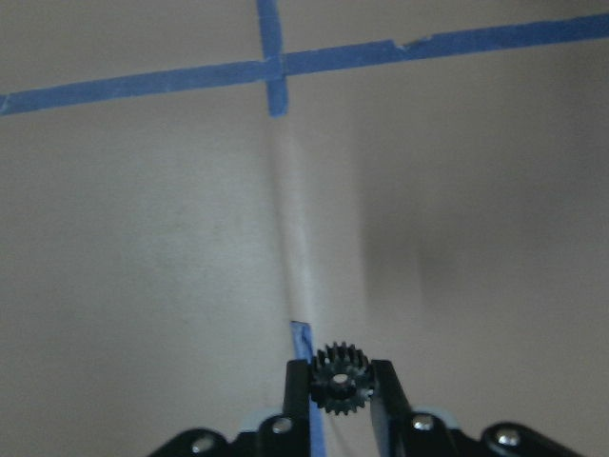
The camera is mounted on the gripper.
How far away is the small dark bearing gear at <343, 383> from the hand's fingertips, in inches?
0.7 inches
